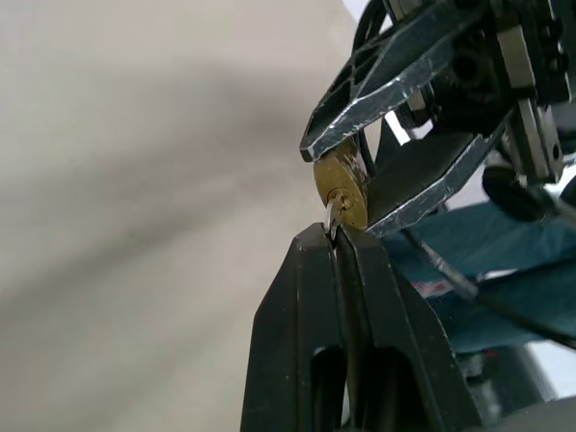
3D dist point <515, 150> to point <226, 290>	16 centimeters
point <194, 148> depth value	25 centimeters
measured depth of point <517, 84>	12 centimeters
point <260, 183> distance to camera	28 centimeters
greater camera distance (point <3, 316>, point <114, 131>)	Point <114, 131>
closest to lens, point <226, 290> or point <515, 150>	Point <515, 150>
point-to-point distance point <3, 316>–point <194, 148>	14 centimeters
